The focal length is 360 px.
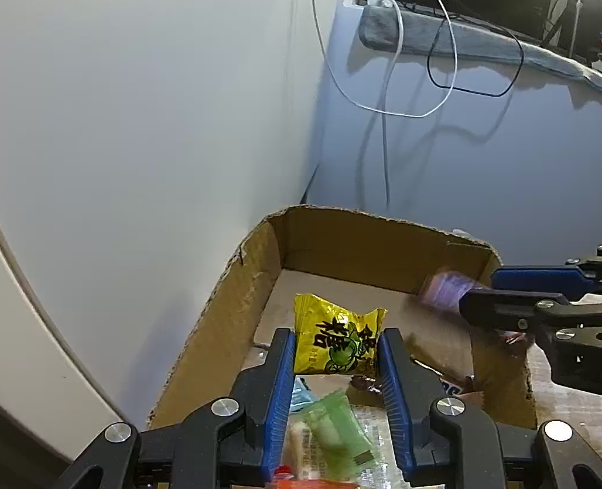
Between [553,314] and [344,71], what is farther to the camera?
[344,71]

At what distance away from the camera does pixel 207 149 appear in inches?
9.41

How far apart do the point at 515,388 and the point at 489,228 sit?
648 millimetres

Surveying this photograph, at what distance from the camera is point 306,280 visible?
0.28 m

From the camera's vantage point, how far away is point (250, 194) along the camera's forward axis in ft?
1.16

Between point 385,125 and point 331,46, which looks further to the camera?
point 385,125

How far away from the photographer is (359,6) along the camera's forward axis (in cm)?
52.9

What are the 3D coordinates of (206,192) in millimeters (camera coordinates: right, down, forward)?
(-69, -37, 254)

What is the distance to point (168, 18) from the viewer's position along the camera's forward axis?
15.0 centimetres

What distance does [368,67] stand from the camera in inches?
23.27

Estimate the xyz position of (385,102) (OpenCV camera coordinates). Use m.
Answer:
(0.153, -0.267, 0.625)

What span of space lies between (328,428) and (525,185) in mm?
693

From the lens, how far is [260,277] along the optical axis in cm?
25.1

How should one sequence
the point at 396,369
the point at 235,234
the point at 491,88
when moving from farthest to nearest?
the point at 491,88
the point at 235,234
the point at 396,369

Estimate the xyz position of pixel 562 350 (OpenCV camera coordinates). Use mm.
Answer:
(79, 33, 86)

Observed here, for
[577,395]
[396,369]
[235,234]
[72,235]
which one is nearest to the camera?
[396,369]

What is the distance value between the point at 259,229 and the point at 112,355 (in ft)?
0.41

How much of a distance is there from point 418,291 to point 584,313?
0.18 meters

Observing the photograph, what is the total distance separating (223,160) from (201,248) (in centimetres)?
7.0

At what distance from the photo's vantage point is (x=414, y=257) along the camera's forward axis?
0.850ft

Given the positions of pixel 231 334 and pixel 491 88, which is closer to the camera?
pixel 231 334

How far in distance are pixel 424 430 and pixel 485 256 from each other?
0.20 meters

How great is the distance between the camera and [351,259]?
0.902ft
